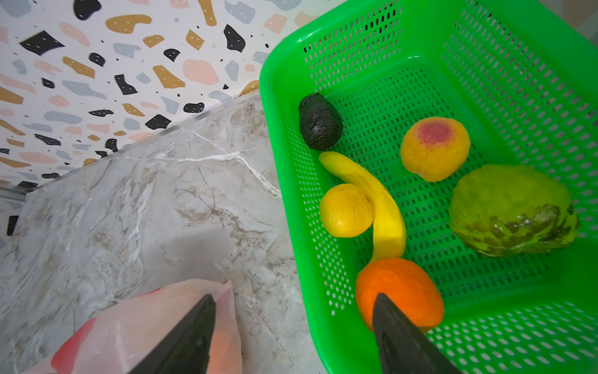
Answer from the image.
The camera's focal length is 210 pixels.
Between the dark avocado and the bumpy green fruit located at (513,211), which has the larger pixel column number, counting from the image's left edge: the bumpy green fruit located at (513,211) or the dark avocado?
the bumpy green fruit
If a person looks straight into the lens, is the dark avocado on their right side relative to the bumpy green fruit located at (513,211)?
yes
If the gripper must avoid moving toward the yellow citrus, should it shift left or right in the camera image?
left
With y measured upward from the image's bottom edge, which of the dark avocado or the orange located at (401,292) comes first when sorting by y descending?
the dark avocado
